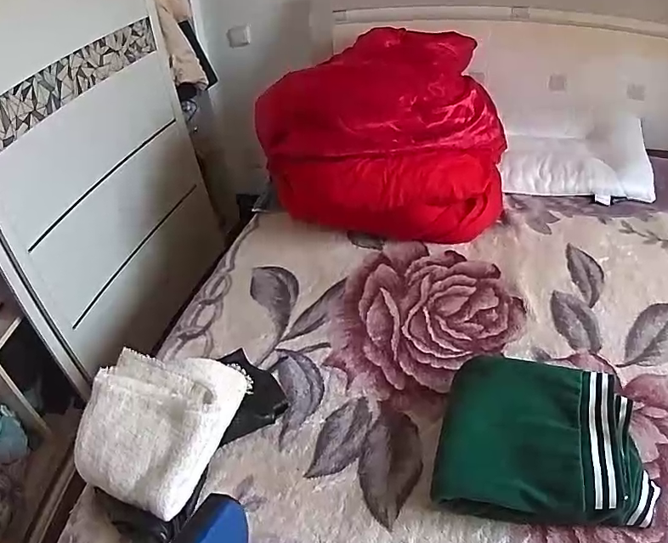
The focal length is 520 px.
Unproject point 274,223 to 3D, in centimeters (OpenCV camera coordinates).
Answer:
(-16.8, -13.7, 147.5)

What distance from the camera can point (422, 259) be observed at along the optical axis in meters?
1.231

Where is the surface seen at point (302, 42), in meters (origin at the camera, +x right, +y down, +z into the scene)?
(-0.159, -0.897, 1.934)

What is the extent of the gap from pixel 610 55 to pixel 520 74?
0.992 feet

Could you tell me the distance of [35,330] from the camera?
1529mm

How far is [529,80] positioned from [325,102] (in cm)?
70.1

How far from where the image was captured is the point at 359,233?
4.450ft

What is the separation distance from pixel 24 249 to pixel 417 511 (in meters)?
1.371

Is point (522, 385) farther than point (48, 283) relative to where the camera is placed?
No

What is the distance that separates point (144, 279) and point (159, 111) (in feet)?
2.098

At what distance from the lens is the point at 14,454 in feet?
5.013

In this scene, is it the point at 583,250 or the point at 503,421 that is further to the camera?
the point at 583,250

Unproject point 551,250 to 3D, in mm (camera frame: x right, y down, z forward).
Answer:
(513, -59, 1182)

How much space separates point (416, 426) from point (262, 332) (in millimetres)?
418

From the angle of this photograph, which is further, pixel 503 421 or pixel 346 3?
pixel 346 3

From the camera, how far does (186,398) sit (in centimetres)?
90.7

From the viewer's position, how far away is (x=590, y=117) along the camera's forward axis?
1.484 metres

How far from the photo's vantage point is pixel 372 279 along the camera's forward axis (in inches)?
47.34

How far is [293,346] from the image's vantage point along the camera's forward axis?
1.079 meters

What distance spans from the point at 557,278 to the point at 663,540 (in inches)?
25.46

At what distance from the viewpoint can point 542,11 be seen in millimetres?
1445

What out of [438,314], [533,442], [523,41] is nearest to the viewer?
[533,442]

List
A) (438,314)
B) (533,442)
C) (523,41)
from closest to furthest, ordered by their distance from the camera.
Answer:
(533,442) < (438,314) < (523,41)
